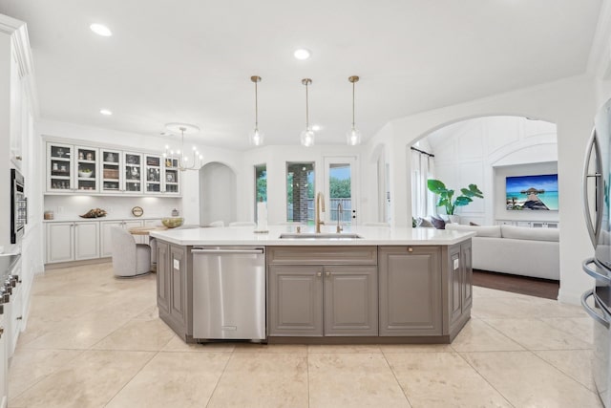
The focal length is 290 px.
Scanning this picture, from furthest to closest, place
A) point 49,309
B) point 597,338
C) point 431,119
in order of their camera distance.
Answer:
point 431,119 → point 49,309 → point 597,338

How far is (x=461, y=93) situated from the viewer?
12.4 ft

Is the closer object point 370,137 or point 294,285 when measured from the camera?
point 294,285

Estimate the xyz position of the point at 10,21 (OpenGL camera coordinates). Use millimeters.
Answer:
(-2112, 1308, -2047)

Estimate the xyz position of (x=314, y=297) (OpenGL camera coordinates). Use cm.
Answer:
(7, -74, -227)

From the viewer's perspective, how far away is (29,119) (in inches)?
143

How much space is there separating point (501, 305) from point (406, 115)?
3068 millimetres

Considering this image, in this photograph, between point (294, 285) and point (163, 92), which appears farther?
point (163, 92)

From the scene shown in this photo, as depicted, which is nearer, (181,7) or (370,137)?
(181,7)

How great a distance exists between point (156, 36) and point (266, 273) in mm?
2264

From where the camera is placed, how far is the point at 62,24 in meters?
2.35

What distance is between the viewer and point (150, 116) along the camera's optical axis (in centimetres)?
471

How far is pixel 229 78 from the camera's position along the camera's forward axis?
10.9ft

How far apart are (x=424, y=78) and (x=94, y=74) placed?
3.77m

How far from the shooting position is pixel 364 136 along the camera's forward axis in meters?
6.23

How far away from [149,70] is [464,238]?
359 cm

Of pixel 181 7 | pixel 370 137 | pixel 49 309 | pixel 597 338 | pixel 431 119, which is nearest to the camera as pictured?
pixel 597 338

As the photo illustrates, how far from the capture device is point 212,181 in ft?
27.0

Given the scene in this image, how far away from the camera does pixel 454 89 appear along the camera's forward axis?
3666 millimetres

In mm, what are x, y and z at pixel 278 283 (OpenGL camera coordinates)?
(-217, -631, -2271)

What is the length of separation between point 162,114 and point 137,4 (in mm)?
2723

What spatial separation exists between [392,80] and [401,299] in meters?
2.54

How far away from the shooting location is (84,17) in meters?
2.27
